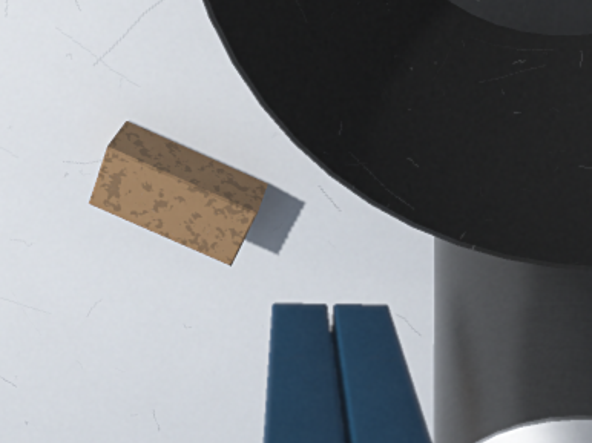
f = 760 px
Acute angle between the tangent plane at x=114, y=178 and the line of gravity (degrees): 90
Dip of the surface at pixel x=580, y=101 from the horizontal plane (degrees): 61
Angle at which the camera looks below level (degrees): 54
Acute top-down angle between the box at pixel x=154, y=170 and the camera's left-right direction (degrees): 23
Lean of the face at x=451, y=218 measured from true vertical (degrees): 14
